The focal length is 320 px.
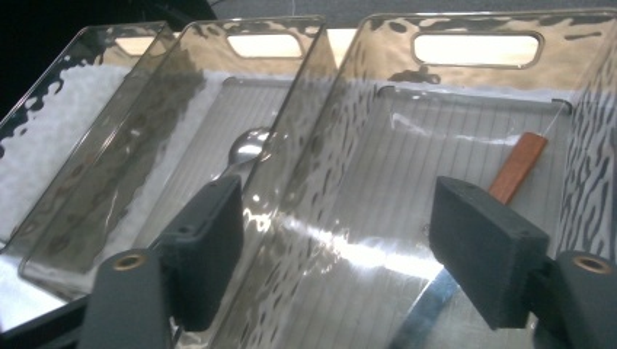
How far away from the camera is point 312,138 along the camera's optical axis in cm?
20.1

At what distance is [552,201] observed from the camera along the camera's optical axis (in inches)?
8.26

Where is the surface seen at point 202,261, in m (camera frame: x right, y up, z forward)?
(-0.023, -0.019, 0.068)

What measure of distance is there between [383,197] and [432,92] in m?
0.11

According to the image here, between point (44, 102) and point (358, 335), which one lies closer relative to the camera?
point (358, 335)

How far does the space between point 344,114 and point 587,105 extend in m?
0.16

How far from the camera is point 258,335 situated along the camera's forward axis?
0.19m

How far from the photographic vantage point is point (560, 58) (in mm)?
210

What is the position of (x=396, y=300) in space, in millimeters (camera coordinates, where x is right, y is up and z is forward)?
(59, -83, 209)

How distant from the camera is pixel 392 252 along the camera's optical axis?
0.23 metres

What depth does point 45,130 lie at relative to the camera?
1.239 ft

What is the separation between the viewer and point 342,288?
223 millimetres

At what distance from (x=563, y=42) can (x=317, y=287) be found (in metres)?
0.23

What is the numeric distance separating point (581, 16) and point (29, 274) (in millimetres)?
397

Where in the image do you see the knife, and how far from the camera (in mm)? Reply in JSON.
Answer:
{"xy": [518, 166], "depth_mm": 223}

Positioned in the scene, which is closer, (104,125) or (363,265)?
(363,265)

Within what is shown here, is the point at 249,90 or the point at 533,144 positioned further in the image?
the point at 249,90

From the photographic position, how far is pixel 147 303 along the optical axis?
2.06 inches
